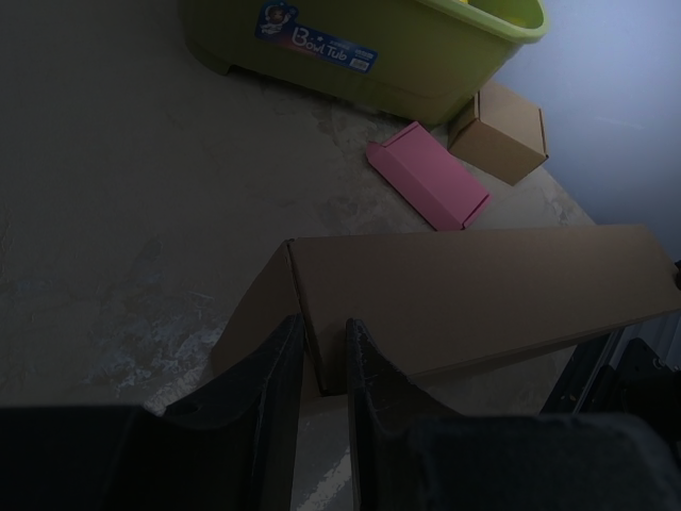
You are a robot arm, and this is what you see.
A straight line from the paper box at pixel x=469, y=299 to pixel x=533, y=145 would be forty-one centimetres long.
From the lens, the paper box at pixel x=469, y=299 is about eighteen centimetres away.
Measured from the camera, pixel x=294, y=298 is fifteen centimetres away.
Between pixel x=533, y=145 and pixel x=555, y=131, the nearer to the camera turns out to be pixel x=533, y=145.
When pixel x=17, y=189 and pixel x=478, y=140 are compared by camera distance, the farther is pixel x=478, y=140.
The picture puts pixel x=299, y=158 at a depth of forty-three centimetres.
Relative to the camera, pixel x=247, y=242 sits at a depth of thirty-six centimetres.
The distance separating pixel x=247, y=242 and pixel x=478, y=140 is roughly thirty-two centimetres.
